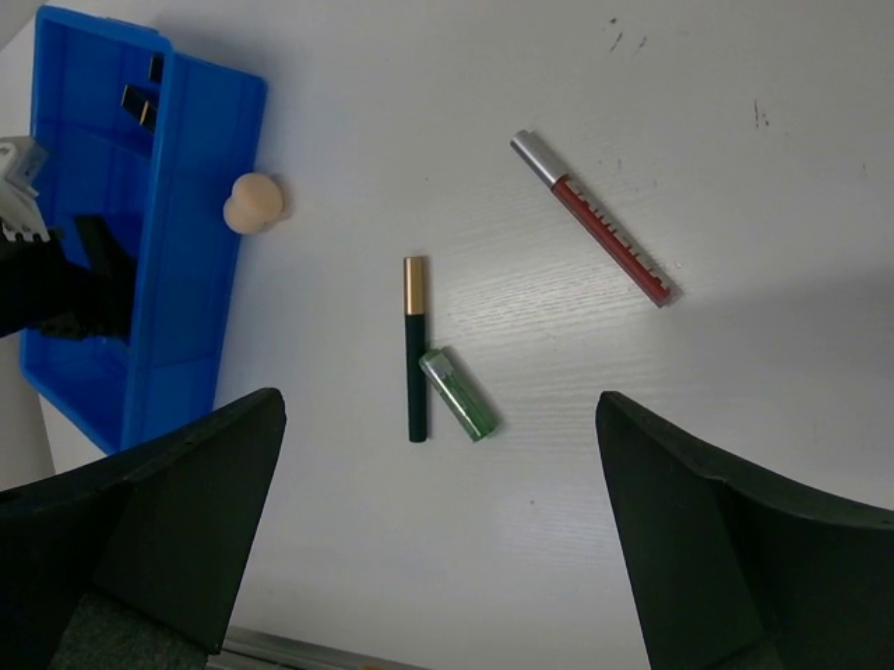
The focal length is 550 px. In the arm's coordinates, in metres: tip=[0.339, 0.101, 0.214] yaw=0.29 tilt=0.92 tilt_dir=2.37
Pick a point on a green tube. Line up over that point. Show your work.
Green tube: at (454, 390)
Where the gripper would land: (635, 335)
Gap right in the image ~ -0.112 m
Gap up in the image ~ -0.043 m
Image right, in the arm's axes = (cos(yaw), sin(yaw)) = (cos(0.29), sin(0.29)) = (0.958, 0.286)
Image up, in the arm's axes = (-sin(yaw), cos(yaw)) = (-0.286, 0.958)
Move = gap right * image right + gap up * image up = -0.112 * (0.958, 0.286) + (-0.043) * (-0.286, 0.958) = (-0.095, -0.073) m
Goal = tip + move = (0.339, 0.101) + (-0.095, -0.073) = (0.244, 0.028) m
Length of the move = sqrt((-0.095)**2 + (-0.073)**2) = 0.120 m
Lined up before the move (within 0.02 m)? 0.120 >= 0.02, so no
